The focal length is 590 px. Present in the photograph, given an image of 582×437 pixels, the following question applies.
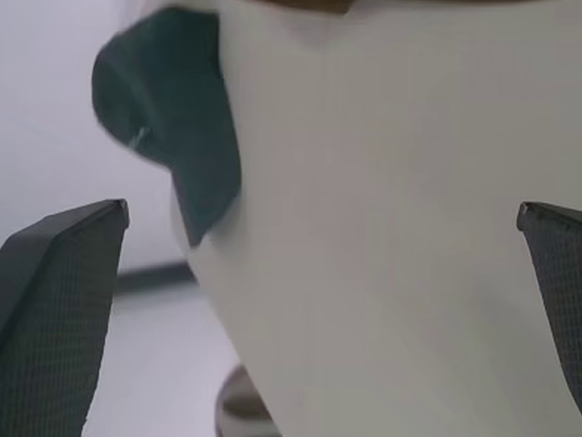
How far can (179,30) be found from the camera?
0.488 meters

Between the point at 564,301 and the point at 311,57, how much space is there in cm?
27.1

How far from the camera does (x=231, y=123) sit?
48.7 centimetres

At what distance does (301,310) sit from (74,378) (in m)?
0.336

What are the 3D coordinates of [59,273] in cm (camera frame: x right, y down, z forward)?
(-2.9, 0.7, 7.2)

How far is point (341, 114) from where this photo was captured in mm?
317

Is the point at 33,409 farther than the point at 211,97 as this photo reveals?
No

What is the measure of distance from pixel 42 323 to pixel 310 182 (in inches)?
11.97

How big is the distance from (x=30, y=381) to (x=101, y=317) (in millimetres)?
24

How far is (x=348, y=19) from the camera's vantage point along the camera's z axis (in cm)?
29.5

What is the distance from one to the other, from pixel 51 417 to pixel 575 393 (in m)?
0.074

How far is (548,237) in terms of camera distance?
96 millimetres

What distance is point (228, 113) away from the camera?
1.599ft

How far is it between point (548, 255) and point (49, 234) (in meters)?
0.076

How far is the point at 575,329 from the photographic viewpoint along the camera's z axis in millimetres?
90

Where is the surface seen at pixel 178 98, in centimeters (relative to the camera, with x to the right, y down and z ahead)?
(-9.6, -10.2, 48.9)

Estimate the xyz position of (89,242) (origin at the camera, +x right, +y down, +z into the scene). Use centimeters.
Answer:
(-2.9, 0.3, 8.3)

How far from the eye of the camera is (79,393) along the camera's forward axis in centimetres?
7.8

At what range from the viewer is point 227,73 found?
0.489 meters
